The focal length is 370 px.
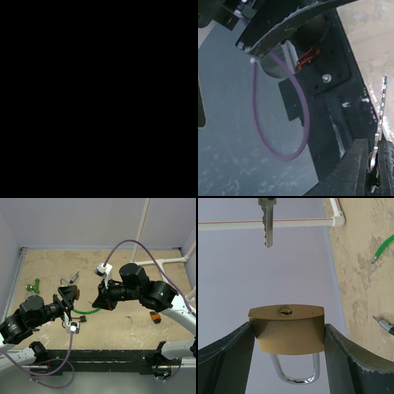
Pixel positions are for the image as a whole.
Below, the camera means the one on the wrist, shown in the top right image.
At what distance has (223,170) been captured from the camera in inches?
24.49

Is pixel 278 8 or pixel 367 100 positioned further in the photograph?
pixel 367 100

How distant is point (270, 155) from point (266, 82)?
0.115 metres

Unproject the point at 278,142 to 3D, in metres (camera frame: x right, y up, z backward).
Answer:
(-0.023, -0.067, -0.575)

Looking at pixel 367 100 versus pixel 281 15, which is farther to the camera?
pixel 367 100

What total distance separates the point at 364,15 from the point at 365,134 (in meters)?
0.178

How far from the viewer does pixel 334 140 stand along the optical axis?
1.724ft

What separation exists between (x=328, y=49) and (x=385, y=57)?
9.0cm

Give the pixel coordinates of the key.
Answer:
(382,106)

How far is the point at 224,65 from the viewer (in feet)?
2.170

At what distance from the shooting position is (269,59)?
61.1 centimetres

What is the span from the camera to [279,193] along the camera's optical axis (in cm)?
55.7

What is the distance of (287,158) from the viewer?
1.842 ft

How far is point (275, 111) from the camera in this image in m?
0.589

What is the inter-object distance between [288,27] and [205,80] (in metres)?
0.487

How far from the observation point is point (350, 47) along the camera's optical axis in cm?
54.6

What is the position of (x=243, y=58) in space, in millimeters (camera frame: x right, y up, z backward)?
(-83, 66, -643)

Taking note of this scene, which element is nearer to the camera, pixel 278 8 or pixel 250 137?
pixel 278 8
